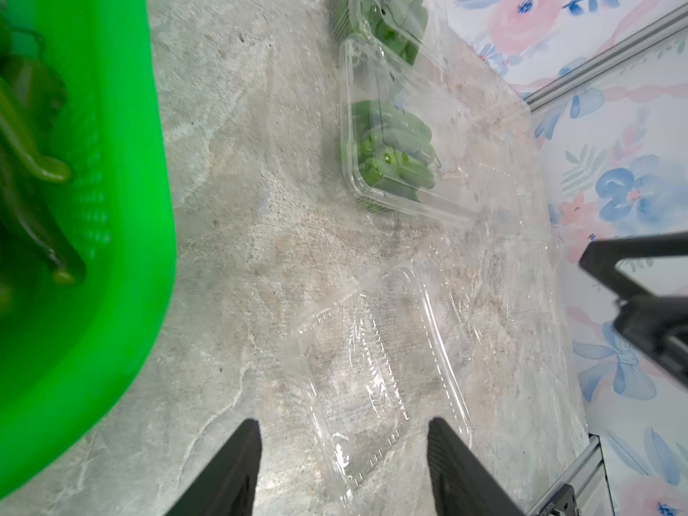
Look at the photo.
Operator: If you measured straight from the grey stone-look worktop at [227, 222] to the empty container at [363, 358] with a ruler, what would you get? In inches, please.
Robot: The distance is about 6.1 in.
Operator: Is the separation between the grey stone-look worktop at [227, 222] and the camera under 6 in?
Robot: No
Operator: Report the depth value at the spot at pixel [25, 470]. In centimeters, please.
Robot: 7.3 cm from the camera.
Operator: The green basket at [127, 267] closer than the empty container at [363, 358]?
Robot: Yes
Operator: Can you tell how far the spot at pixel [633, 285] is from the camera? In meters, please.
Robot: Looks like 0.148 m.
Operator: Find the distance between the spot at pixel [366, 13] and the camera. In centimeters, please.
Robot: Looks like 25.4 cm.
